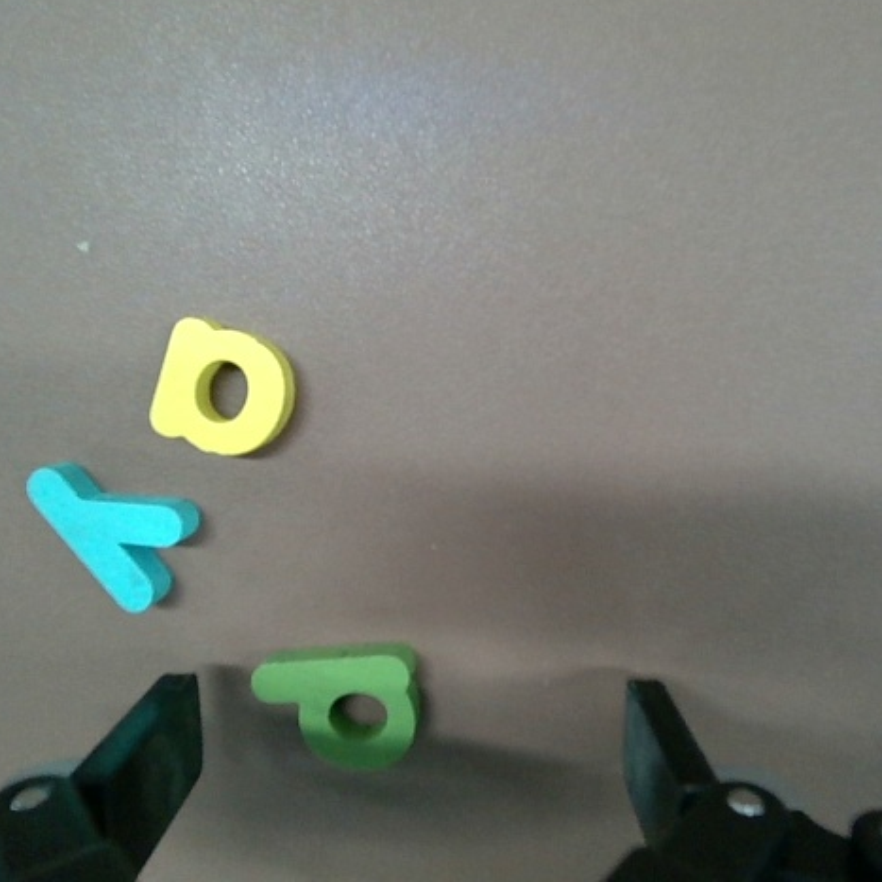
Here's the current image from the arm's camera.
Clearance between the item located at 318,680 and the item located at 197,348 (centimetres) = 4
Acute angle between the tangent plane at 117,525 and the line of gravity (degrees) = 89
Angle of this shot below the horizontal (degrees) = 81
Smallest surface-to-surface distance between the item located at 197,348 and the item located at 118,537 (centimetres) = 1
